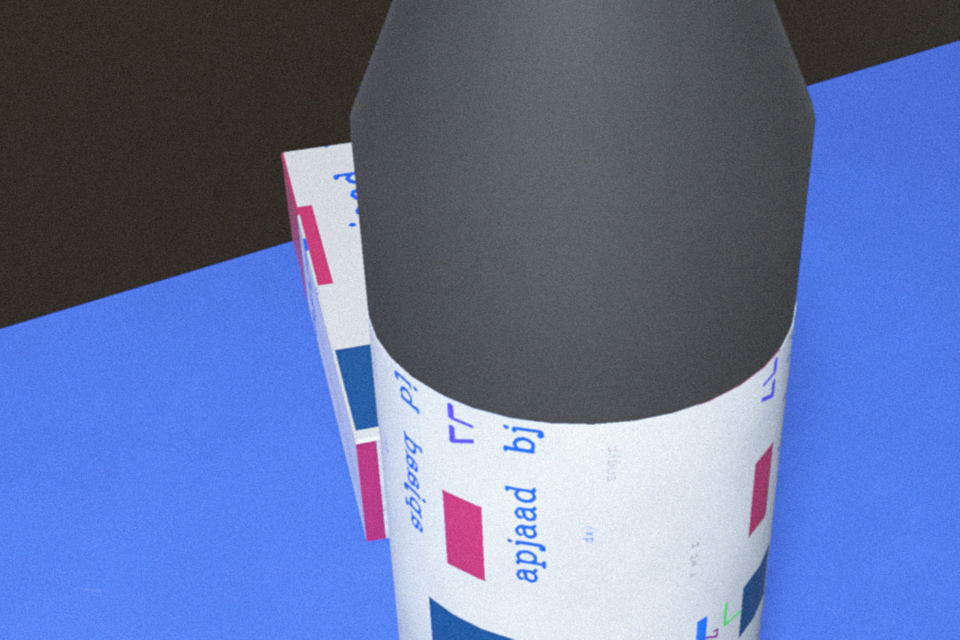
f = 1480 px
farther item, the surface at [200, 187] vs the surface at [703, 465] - the surface at [200, 187]
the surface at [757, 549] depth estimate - 274 millimetres
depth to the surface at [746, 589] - 276 millimetres
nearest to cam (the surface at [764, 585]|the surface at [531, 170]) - the surface at [531, 170]
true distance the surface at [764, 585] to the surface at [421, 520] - 73 millimetres
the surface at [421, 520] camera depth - 264 millimetres
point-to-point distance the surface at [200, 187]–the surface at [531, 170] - 1776 millimetres
